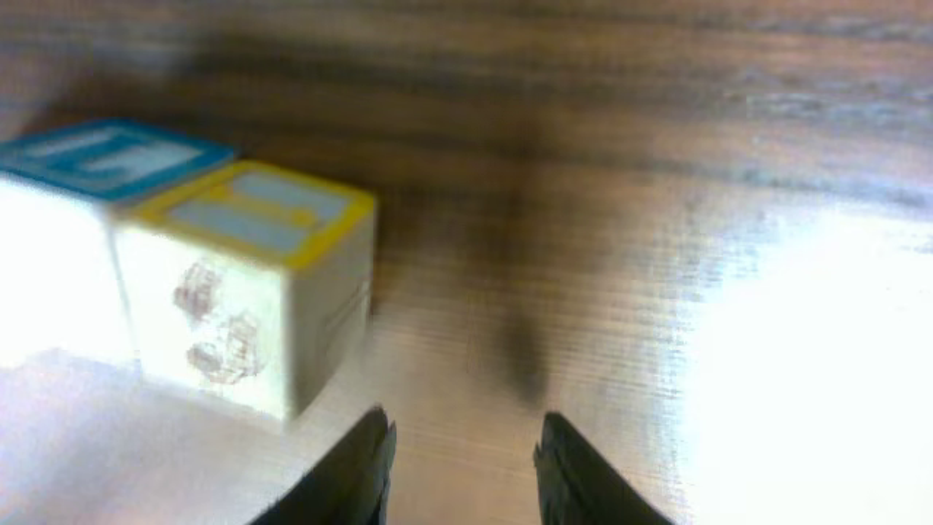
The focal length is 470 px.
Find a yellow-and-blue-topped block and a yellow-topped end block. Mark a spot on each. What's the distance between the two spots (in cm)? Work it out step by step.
Yellow-and-blue-topped block: pixel (79, 169), depth ≈ 7.7 cm
Yellow-topped end block: pixel (244, 247), depth ≈ 6.9 cm
Offset across the image ≈ 3.4 cm
Depth offset = 7.7 - 6.9 = 0.8 cm
Total distance = √(offset across the image² + depth offset²) = √(3.4² + 0.8²) = 3.5 cm
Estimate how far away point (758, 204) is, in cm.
7.4
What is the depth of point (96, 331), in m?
0.081
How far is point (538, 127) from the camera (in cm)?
7.8
